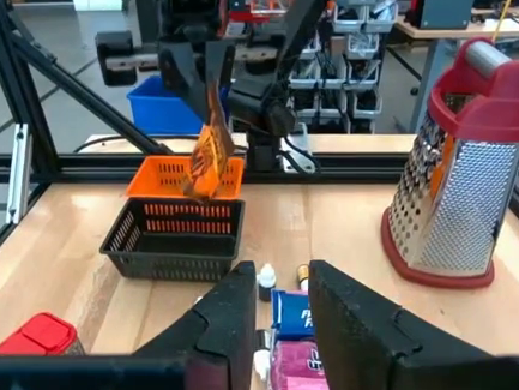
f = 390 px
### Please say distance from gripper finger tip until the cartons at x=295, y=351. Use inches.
6.3 inches

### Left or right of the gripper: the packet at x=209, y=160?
left

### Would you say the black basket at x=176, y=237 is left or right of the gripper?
left

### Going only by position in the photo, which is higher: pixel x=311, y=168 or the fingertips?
pixel x=311, y=168

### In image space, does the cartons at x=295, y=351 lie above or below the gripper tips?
below

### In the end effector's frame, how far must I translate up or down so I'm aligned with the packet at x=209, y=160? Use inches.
down by 1.1 inches

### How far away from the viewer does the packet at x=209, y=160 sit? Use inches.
14.3 inches

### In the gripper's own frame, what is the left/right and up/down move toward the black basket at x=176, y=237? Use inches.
left by 3.9 inches, then down by 6.4 inches

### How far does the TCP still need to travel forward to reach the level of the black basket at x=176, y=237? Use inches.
15.2 inches

